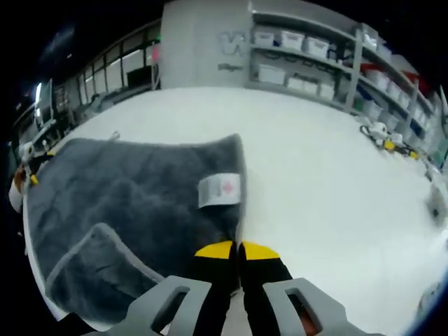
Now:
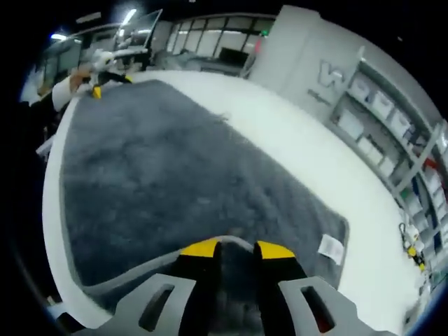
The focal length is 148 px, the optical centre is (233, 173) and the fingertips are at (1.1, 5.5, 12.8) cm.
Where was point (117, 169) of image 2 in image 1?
[52, 220]
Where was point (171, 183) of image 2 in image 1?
[76, 210]
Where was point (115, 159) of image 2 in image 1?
[51, 215]
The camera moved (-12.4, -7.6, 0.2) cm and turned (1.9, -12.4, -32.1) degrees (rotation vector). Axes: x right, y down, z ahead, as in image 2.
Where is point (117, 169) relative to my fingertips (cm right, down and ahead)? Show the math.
In image 1: (52, 220)
Lens distortion: too large to triangulate
Estimated depth ≈ 14.0 cm
Right of the camera ≈ -14.0 cm
Down from the camera ≈ -0.5 cm
Offset = (right, down, depth) − fingertips = (-14.0, -0.5, 14.0) − (1.1, 5.5, 12.8) = (-15.1, -6.0, 1.2) cm
Would the fingertips close on that exact spot? no
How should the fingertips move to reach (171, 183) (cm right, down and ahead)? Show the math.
In image 1: (76, 210)
Lens distortion: too large to triangulate
Estimated depth ≈ 15.7 cm
Right of the camera ≈ -7.0 cm
Down from the camera ≈ 1.0 cm
Offset = (right, down, depth) − fingertips = (-7.0, 1.0, 15.7) − (1.1, 5.5, 12.8) = (-8.1, -4.5, 2.9) cm
Would the fingertips close on that exact spot? no
